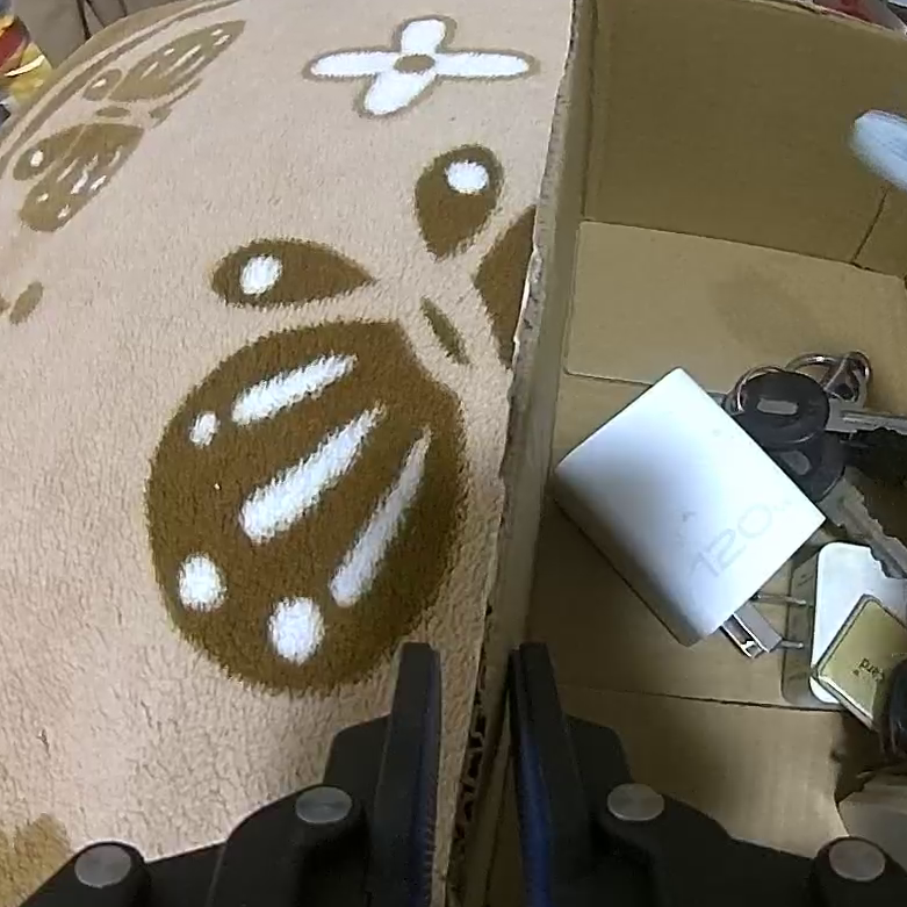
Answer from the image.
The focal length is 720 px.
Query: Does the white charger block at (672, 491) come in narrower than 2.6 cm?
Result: No
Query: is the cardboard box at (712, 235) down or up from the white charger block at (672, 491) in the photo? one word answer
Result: Up
